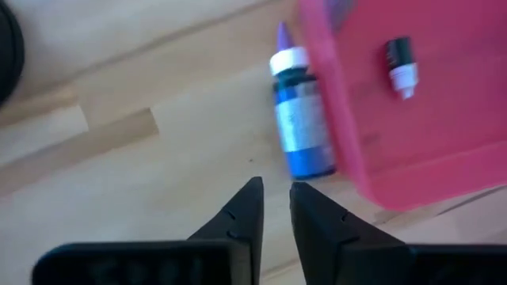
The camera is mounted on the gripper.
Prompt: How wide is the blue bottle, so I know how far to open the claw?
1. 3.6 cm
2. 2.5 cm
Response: 1.

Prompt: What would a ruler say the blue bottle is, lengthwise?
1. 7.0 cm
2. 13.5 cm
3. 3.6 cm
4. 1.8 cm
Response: 2.

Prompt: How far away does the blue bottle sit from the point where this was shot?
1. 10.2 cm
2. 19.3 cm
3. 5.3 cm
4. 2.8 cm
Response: 2.

